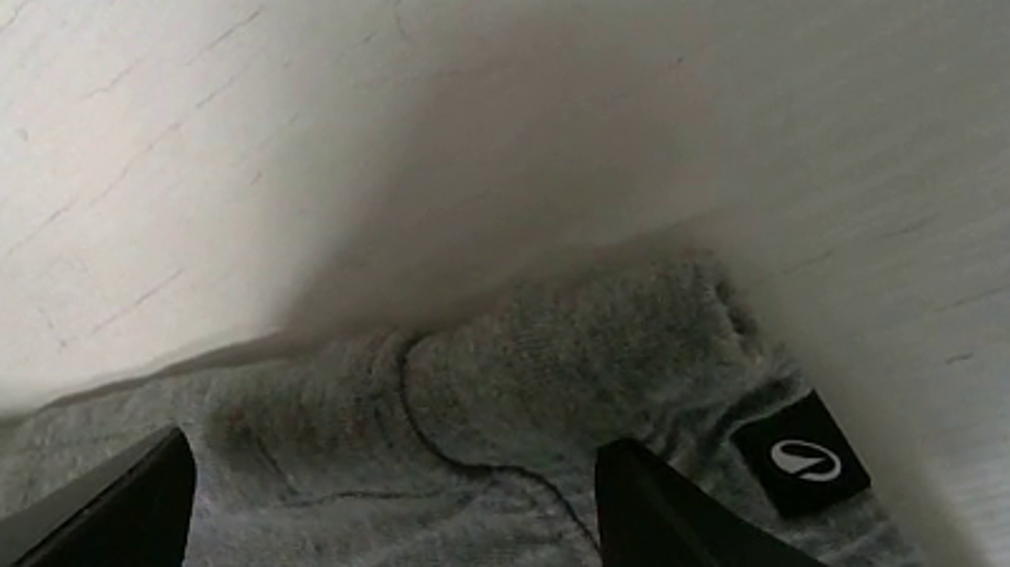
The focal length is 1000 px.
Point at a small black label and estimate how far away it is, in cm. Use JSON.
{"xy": [796, 451], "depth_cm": 13.9}
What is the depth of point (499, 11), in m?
0.113
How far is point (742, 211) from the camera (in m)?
0.123
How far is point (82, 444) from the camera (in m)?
0.177
